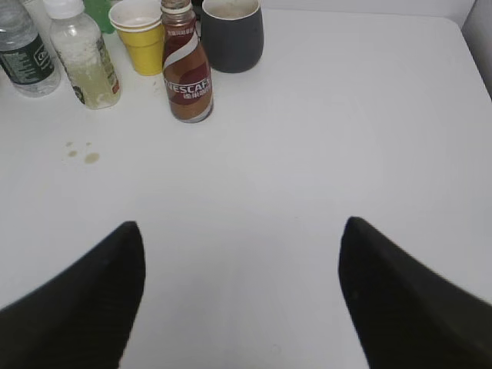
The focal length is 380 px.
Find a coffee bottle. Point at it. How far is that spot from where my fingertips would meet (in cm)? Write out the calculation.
Where the fingertips would meet: pixel (243, 249), depth: about 12.1 cm
Coffee bottle: pixel (186, 73), depth: about 41.8 cm
Forward = object depth - fingertip depth = 41.8 - 12.1 = 29.7 cm
Right of the fingertips: about -6.6 cm
Down from the fingertips: about -13.3 cm
Total distance = sqrt(forward^2 + right^2 + down^2) = sqrt(29.7^2 + (-6.6)^2 + (-13.3)^2) = 33.2 cm
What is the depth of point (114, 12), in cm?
49.3
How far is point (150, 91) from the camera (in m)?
0.51
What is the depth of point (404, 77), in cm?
52.4
